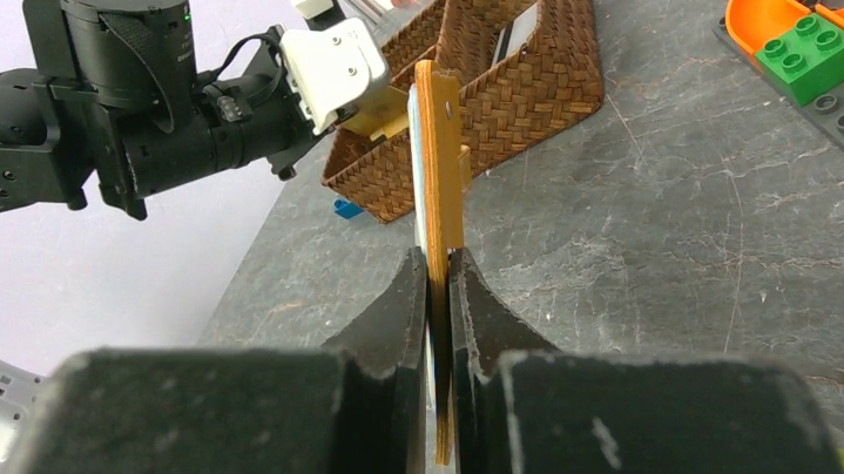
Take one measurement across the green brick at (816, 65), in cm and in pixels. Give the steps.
Real size ≈ 3.5 cm
Endpoints: (792, 28), (830, 87)
Apparent size = √((830 - 792)² + (87 - 28)²) = 70 px
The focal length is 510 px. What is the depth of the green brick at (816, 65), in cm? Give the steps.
Distance = focal length × real size / apparent size = 510 × 3.5 / 70 = 25.5 cm
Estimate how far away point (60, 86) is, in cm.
26.4
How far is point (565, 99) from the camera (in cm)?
36.4
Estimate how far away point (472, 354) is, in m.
0.073
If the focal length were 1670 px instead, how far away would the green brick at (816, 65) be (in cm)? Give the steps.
Distance = focal length × real size / apparent size = 1670 × 3.5 / 70 = 83.5 cm
